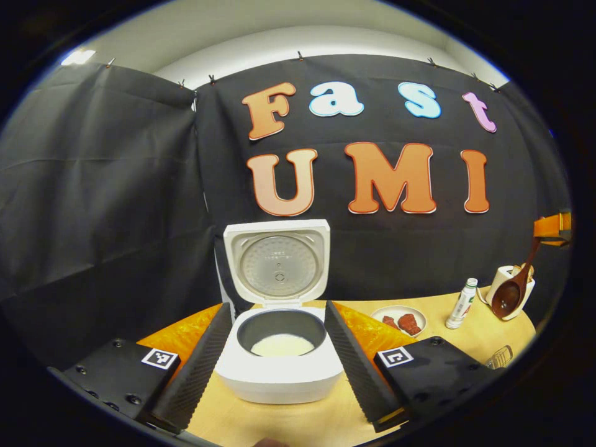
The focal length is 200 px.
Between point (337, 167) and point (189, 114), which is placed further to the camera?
point (189, 114)

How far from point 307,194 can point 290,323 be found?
21.63 inches

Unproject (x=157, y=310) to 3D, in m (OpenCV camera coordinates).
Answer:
(-0.559, 0.403, 0.584)

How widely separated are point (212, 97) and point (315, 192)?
900 millimetres

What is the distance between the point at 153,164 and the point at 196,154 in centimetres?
32.5

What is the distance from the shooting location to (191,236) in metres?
0.853

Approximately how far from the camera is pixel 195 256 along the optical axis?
0.868m

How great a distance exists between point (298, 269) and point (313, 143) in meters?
0.576

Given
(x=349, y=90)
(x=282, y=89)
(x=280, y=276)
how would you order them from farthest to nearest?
(x=282, y=89) → (x=349, y=90) → (x=280, y=276)

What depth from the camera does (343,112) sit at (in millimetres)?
687

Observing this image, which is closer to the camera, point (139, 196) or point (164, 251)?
point (139, 196)

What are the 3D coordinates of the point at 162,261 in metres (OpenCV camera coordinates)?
(-0.548, 0.175, 0.664)

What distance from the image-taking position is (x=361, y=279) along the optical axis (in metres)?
0.789

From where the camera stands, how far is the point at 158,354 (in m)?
0.055

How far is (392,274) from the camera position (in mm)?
747

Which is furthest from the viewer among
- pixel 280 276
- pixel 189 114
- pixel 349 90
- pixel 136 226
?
pixel 189 114

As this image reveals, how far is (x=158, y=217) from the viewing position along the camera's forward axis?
658 mm

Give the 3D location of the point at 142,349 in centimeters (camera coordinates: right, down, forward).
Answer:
(-7.1, 6.9, 5.3)

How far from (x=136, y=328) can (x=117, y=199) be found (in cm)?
55.6

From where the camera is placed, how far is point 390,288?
758mm

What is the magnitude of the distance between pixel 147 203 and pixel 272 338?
2.318 ft

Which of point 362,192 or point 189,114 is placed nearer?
point 362,192

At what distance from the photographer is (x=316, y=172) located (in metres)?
0.766
